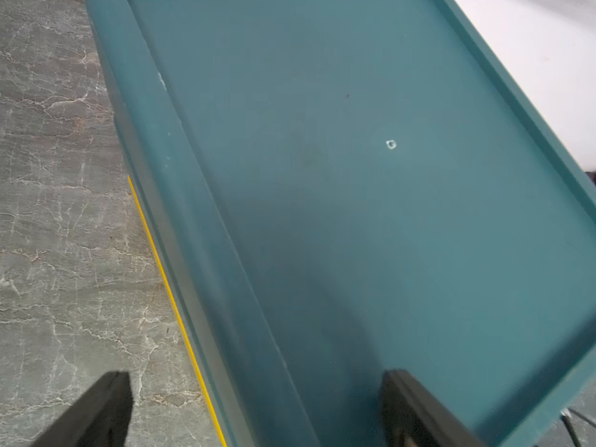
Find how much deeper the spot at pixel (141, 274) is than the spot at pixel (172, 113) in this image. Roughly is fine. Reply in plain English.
The spot at pixel (141, 274) is farther from the camera than the spot at pixel (172, 113) by 186 millimeters.

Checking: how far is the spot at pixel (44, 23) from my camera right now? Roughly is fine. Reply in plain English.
The distance between the camera and the spot at pixel (44, 23) comes out to 324 millimeters.

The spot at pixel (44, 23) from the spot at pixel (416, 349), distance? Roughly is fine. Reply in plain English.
The Euclidean distance from the spot at pixel (44, 23) to the spot at pixel (416, 349) measures 472 millimeters.

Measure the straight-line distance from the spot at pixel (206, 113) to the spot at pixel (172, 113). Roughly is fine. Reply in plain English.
A string stretched from the spot at pixel (206, 113) to the spot at pixel (172, 113) would measure 14 millimeters.

